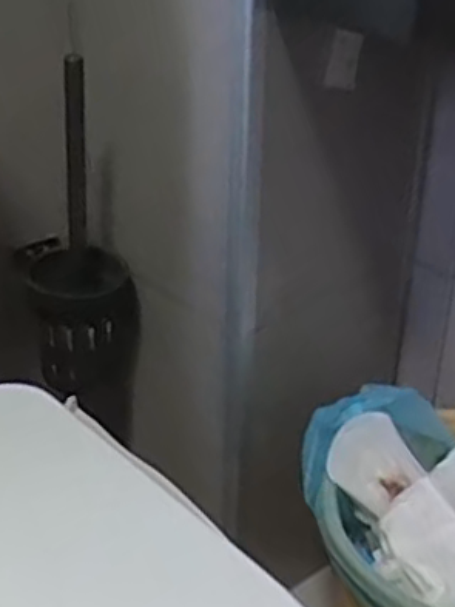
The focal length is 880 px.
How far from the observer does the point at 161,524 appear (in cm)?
60.7

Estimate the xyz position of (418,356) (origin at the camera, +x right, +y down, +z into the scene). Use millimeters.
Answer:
(198, 55, 914)

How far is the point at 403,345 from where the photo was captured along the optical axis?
923 millimetres

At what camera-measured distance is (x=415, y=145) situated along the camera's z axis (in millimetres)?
835

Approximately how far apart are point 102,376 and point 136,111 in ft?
0.828

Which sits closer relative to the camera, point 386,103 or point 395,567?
point 395,567

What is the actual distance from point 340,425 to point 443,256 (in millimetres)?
216

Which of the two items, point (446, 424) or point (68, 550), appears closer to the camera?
point (68, 550)

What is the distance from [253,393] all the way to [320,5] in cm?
33.9

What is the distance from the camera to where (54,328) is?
0.811m

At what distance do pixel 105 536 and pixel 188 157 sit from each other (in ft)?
1.032

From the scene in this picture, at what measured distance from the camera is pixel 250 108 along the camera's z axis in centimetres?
66.4

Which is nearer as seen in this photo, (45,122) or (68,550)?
(68,550)

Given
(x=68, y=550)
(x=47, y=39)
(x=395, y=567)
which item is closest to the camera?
(x=68, y=550)

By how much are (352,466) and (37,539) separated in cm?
28.4

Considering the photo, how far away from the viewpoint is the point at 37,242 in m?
0.854

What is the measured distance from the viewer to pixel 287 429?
84.5cm

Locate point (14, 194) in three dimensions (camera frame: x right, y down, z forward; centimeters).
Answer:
(-20.2, -10.3, 83.6)

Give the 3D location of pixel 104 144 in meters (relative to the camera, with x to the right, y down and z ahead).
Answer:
(-0.113, -0.147, 0.810)

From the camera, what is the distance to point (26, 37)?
78.0 centimetres

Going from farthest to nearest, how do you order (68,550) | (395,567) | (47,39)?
(47,39) > (395,567) > (68,550)

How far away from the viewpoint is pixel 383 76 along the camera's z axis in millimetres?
823

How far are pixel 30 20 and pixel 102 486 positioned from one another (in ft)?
1.367
